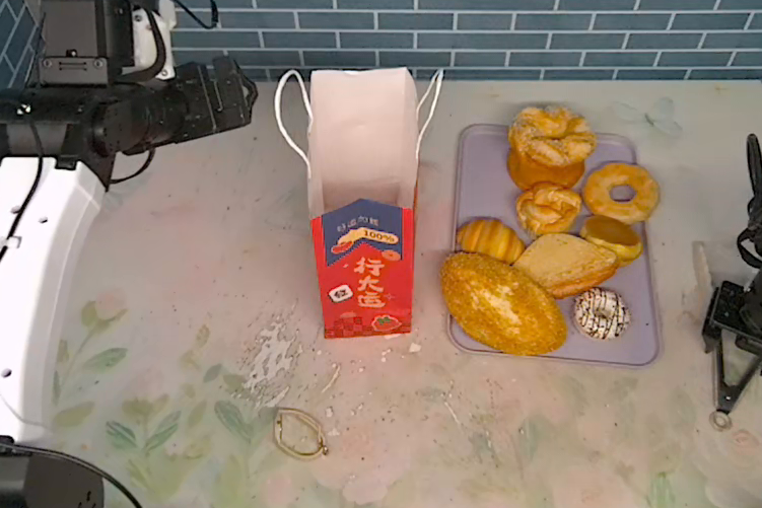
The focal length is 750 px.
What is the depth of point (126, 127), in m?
0.558
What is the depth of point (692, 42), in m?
1.227
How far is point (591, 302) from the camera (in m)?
0.945
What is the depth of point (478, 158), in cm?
115.5
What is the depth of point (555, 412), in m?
0.896
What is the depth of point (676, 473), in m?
0.849
